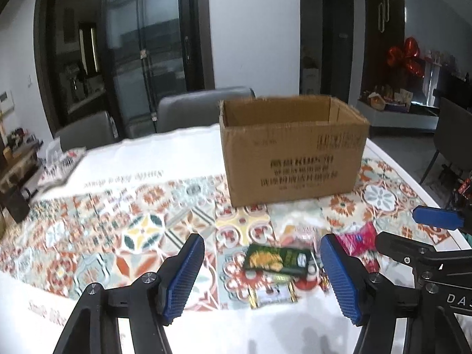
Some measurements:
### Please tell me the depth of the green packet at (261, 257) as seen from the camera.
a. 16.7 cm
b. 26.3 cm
b. 26.3 cm

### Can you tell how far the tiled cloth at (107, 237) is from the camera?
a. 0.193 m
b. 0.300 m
b. 0.300 m

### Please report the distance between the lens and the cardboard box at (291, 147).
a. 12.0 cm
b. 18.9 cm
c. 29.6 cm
c. 29.6 cm

